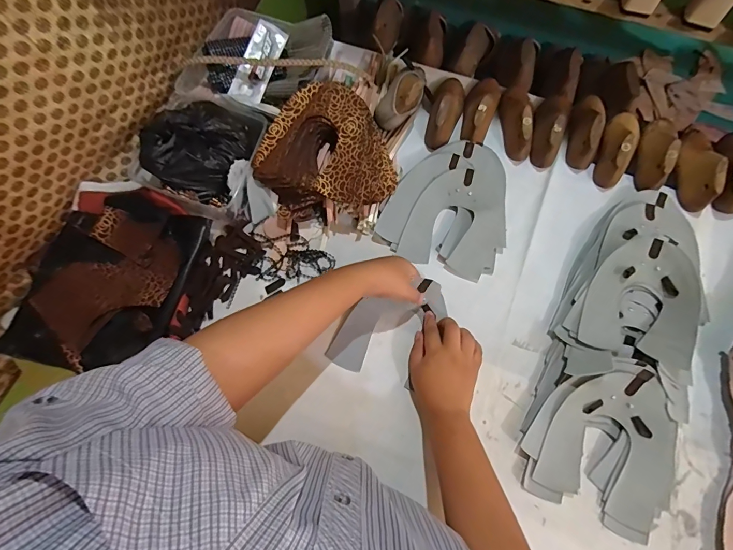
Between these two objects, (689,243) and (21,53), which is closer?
(21,53)

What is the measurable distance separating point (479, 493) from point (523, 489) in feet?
0.377

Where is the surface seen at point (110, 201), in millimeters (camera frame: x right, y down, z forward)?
(-389, -112, 568)

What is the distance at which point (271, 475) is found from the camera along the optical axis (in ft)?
0.717

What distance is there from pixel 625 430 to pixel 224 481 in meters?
0.478

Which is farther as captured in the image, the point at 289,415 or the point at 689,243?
the point at 689,243

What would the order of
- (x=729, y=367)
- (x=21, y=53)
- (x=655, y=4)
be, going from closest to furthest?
1. (x=21, y=53)
2. (x=729, y=367)
3. (x=655, y=4)

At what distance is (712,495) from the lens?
444mm

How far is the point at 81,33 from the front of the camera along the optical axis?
456 mm

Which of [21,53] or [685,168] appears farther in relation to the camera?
[685,168]

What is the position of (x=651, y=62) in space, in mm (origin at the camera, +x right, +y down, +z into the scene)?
(631, -470, 829)

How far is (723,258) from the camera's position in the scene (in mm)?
548

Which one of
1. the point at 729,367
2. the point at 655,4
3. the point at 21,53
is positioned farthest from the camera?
the point at 655,4

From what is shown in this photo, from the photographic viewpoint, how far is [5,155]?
442mm

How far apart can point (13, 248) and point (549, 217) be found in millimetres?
767

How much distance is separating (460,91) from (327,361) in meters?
0.486

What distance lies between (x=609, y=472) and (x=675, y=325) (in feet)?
0.670

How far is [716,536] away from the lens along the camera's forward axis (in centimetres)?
42.9

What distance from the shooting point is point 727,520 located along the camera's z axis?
0.428m

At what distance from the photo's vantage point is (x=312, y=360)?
504 millimetres

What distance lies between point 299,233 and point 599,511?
0.518 meters

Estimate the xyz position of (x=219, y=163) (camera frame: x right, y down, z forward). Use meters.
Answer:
(-0.200, -0.151, 0.511)

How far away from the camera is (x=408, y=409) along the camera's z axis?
48.0 cm
